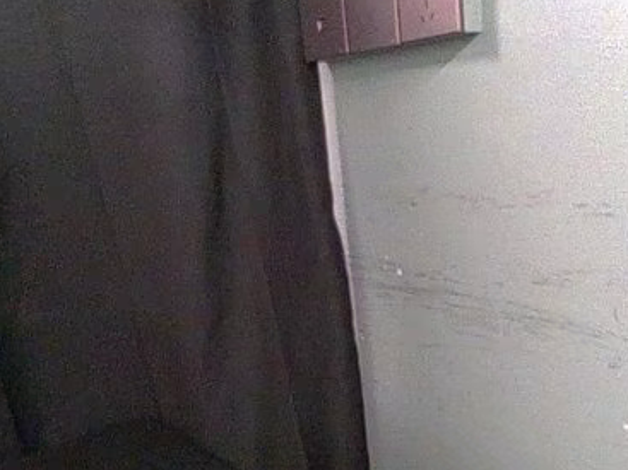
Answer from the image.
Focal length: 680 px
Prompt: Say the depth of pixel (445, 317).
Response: Around 35.0 inches

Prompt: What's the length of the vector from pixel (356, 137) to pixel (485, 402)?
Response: Around 15.7 inches

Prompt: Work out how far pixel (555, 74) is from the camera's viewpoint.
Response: Around 28.0 inches

